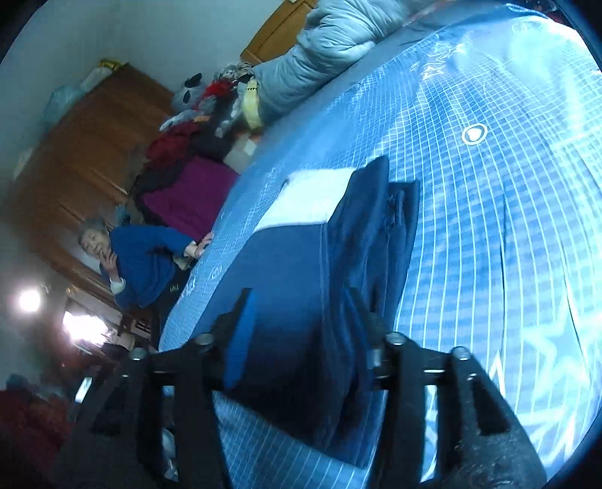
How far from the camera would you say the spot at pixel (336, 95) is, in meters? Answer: 0.71 m
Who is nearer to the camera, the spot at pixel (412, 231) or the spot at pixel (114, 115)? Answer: The spot at pixel (412, 231)
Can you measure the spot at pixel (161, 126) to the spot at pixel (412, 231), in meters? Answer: 1.94 m
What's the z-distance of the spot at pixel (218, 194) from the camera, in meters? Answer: 1.37 m
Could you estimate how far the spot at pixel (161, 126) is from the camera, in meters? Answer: 1.46 m
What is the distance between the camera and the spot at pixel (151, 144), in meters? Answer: 1.28 m
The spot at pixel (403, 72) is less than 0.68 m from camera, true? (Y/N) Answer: Y
